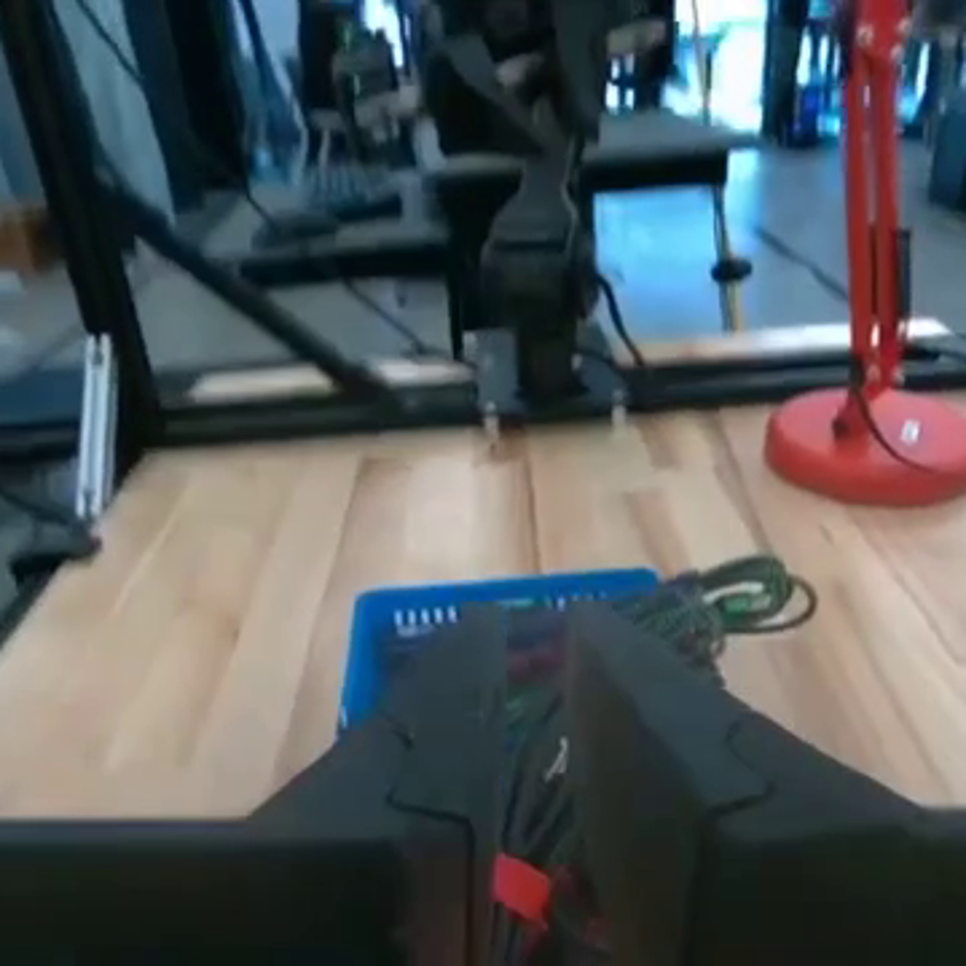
Q1. What lateral offset separates the blue basket near (411, 613) from the gripper's fingertips? (Unit: m)
A1. left: 0.033

Q2. Question for the scene: gripper goes 0.2 meters ahead in its facing direction — is the blue basket near (411, 613) still beyond it?
A2. Yes

